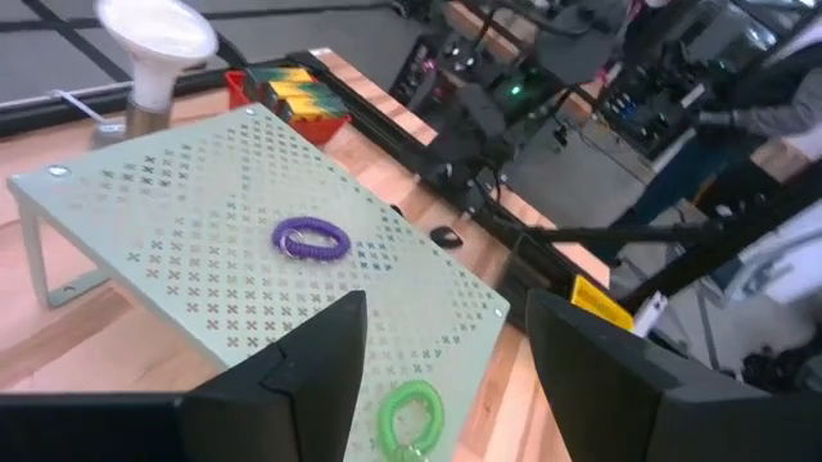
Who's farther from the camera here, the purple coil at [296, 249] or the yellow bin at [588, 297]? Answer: the yellow bin
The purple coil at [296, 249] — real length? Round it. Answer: 6 cm
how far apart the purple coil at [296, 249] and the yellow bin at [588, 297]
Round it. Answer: 53 cm
